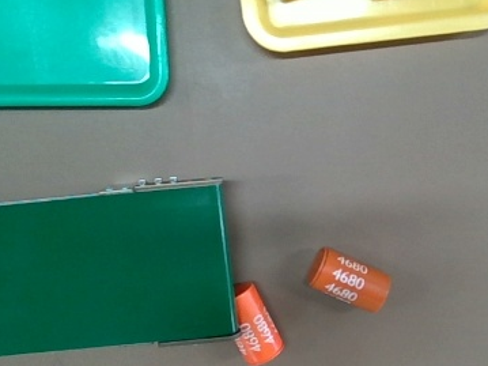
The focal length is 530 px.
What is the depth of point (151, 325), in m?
0.52
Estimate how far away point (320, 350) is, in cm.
61.5
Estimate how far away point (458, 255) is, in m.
0.59
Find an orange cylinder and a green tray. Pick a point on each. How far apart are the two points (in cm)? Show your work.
Orange cylinder: pixel (340, 276), depth ~ 54.7 cm
Green tray: pixel (48, 18), depth ~ 50.7 cm
Gap across the image ~ 38.2 cm
Depth gap = 54.7 - 50.7 = 4.0 cm
Straight-line distance = sqrt(gap across the image**2 + depth gap**2) = sqrt(38.2**2 + 4.0**2) = 38.4 cm
